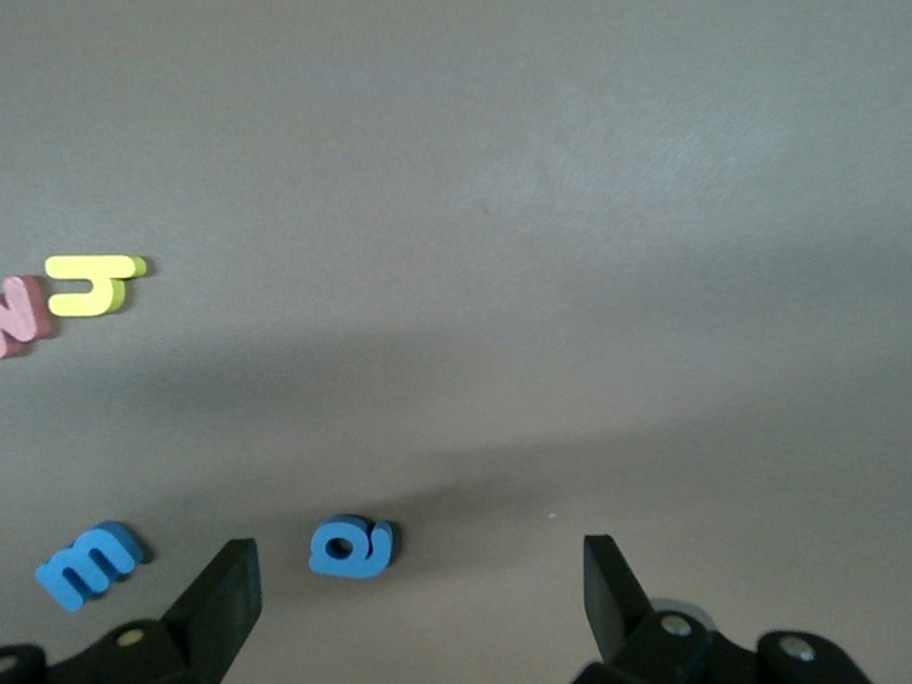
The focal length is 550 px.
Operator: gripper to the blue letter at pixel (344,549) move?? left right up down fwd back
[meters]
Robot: left: 0.037 metres, down: 0.035 metres, forward: 0.067 metres
